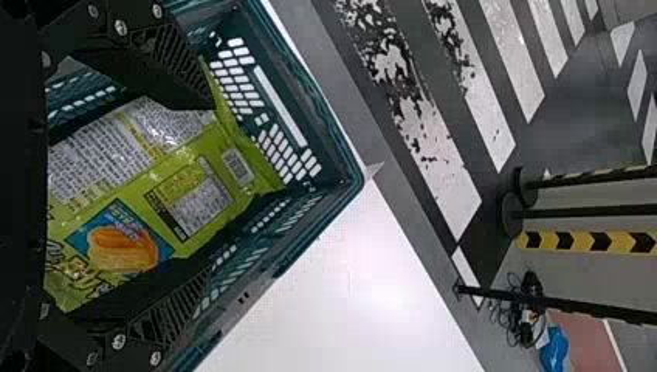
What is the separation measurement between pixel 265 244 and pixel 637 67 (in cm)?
795.0

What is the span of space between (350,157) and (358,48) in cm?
148.1

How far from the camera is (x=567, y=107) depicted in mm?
3401

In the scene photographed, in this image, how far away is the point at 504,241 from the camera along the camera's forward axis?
91.21 inches

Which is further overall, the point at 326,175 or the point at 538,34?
the point at 538,34

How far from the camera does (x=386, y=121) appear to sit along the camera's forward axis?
169.9 centimetres

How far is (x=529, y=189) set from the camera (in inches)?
100.52

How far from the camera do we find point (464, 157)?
2.107 meters

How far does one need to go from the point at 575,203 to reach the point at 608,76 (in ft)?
10.660

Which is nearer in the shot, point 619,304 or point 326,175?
point 326,175

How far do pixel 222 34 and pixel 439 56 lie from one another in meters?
2.024

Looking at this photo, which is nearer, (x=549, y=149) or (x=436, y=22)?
(x=436, y=22)

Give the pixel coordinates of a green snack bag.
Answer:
[199, 166]

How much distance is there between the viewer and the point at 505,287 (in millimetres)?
2264

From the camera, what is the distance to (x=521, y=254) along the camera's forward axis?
8.000 feet

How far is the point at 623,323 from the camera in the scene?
3.775m

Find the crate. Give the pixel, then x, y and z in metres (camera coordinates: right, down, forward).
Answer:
[329,140], at (0.001, -0.039, 0.299)

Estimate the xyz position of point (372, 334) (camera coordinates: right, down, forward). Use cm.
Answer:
(6.7, 22.8, 51.0)

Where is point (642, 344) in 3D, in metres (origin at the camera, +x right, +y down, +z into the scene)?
(3.861, 1.979, 4.121)
